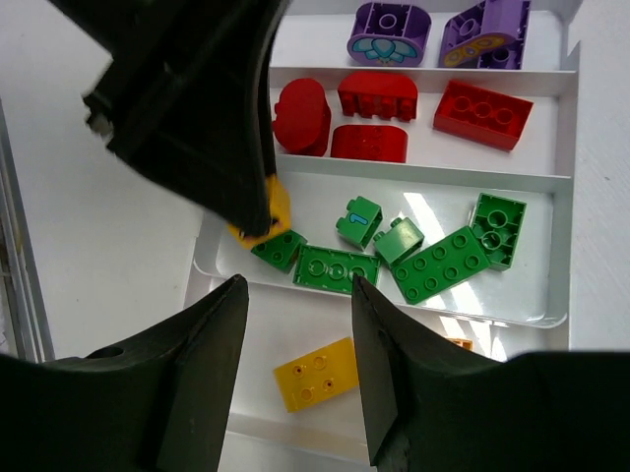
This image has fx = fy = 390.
Q: Swinging the camera to the right, is the green lego brick at (454, 260) lost from view later or earlier than the middle of the current shot?
A: Later.
Q: If the green lego brick at (454, 260) gets towed away from the middle of the image, which side goes last, left or right?
A: Left.
Q: If objects in the photo were listed from top to bottom, which of the purple lego at (390, 33) or the small green lego at (395, 246) would come earlier?
A: The purple lego.
